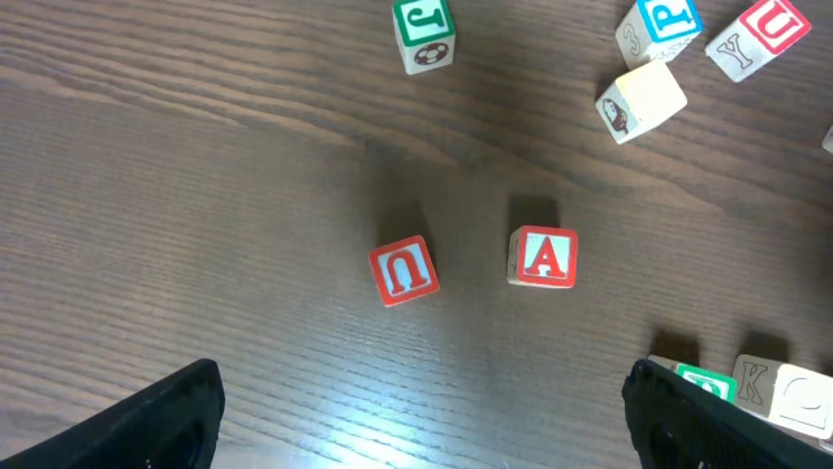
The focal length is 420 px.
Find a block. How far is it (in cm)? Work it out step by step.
Pixel: (400, 259)
Opposite edges: (375, 280), (431, 262)
Apparent size = sqrt((431 - 375)^2 + (280 - 262)^2) = 59 px
True size ≈ 3.0 cm
Distance = focal length * true size / apparent size = 420 * 3.0 / 59 = 21.4 cm
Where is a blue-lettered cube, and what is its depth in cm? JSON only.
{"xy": [660, 26], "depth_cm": 23.2}
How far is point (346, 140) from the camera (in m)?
0.26
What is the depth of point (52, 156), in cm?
26.2
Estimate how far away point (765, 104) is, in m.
0.26
